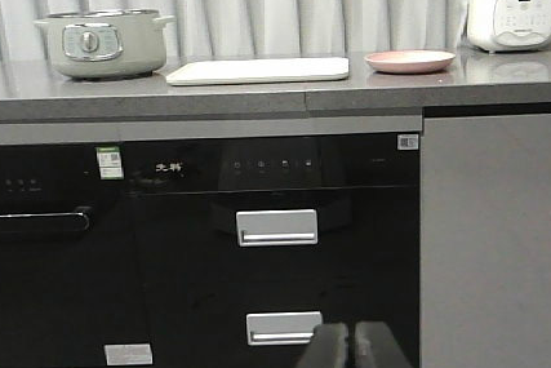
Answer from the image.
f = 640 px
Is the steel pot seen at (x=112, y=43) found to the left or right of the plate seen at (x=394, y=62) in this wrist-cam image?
left
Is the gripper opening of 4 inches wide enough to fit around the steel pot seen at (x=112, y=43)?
nope
